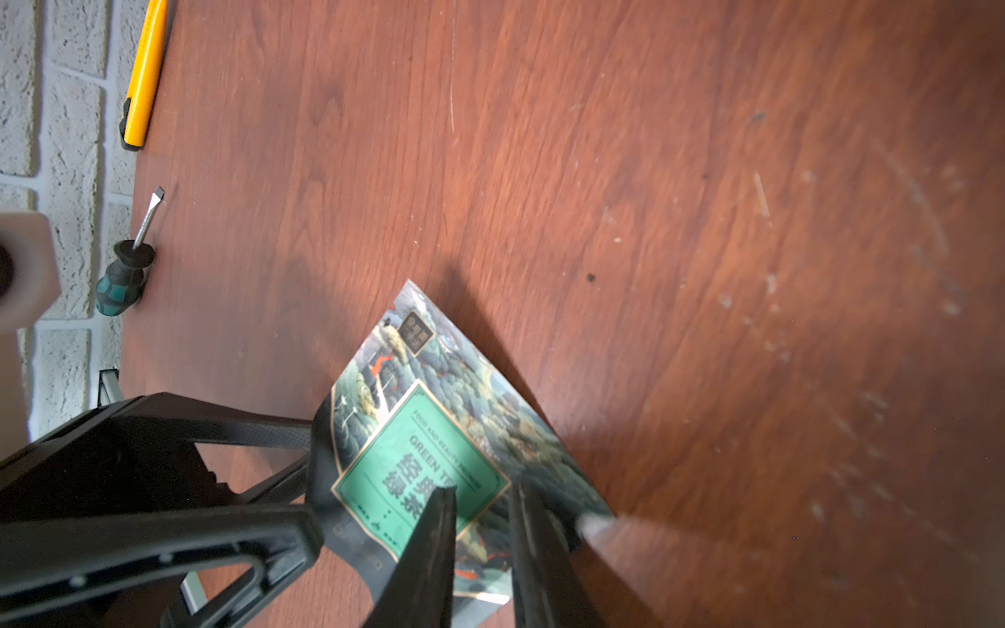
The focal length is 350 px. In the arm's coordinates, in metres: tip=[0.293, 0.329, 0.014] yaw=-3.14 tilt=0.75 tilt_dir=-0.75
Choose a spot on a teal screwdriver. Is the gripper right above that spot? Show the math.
Teal screwdriver: pixel (120, 286)
Where the gripper would land: (492, 504)
Gap right in the picture ≈ -0.411 m
Gap up in the picture ≈ 0.071 m
Picture right, in the arm's axes = (cos(yaw), sin(yaw)) = (cos(-3.14), sin(-3.14)) = (-1.000, -0.002)
Picture up, in the arm's axes = (-sin(yaw), cos(yaw)) = (0.002, -1.000)
Move = gap right × picture right + gap up × picture up = -0.411 × (-1.000, -0.002) + 0.071 × (0.002, -1.000) = (0.411, -0.070) m
New position = tip + move = (0.293, 0.329) + (0.411, -0.070) = (0.704, 0.259) m
Distance to move = √(0.411² + (-0.070)²) = 0.417 m
Lined up (within 0.02 m)? 0.417 ≥ 0.02, so no
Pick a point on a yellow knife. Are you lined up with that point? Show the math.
Yellow knife: pixel (144, 79)
Where the gripper would land: (492, 504)
Gap right in the picture ≈ -0.362 m
Gap up in the picture ≈ 0.237 m
Picture right, in the arm's axes = (cos(yaw), sin(yaw)) = (cos(-3.14), sin(-3.14)) = (-1.000, -0.002)
Picture up, in the arm's axes = (-sin(yaw), cos(yaw)) = (0.002, -1.000)
Move = gap right × picture right + gap up × picture up = -0.362 × (-1.000, -0.002) + 0.237 × (0.002, -1.000) = (0.362, -0.236) m
New position = tip + move = (0.293, 0.329) + (0.362, -0.236) = (0.655, 0.093) m
Distance to move = √(0.362² + (-0.236)²) = 0.432 m
Lined up (within 0.02 m)? 0.432 ≥ 0.02, so no
